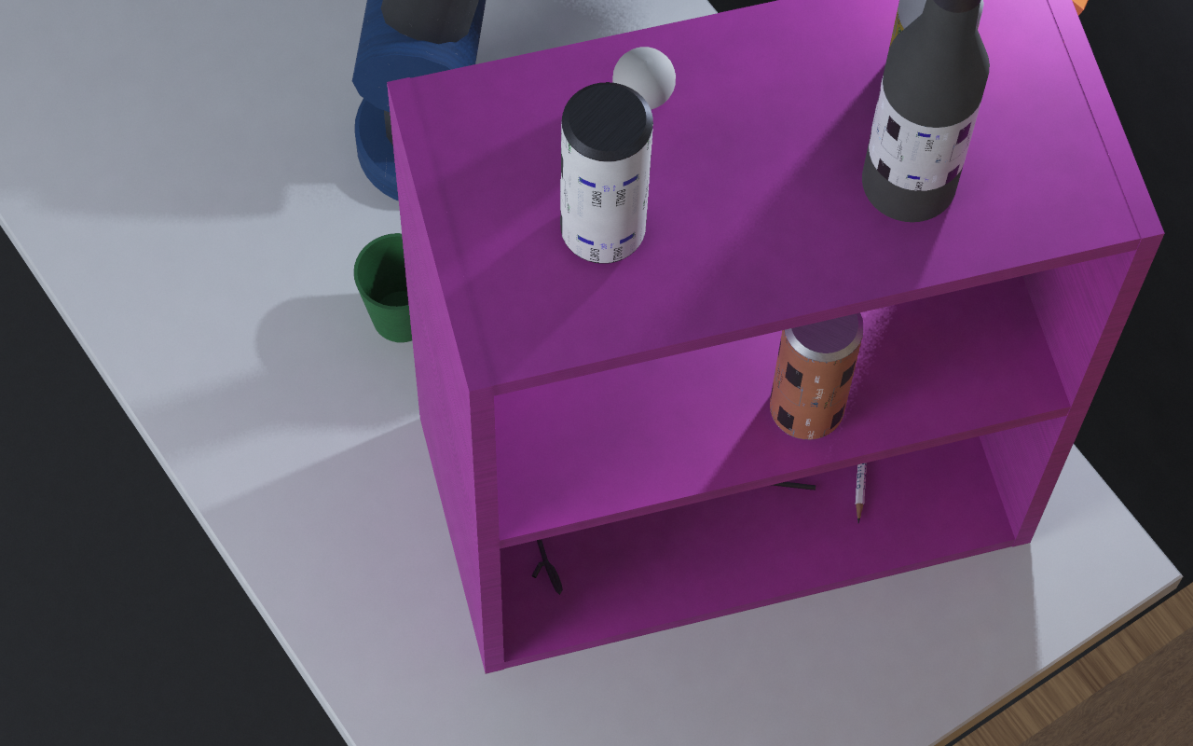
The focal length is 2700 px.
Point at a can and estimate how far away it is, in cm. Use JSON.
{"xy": [815, 376], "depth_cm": 180.0}
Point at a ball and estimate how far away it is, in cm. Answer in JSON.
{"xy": [647, 75], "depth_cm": 168.7}
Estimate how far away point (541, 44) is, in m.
2.35
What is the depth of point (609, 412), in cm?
190.3
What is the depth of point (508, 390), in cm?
164.6
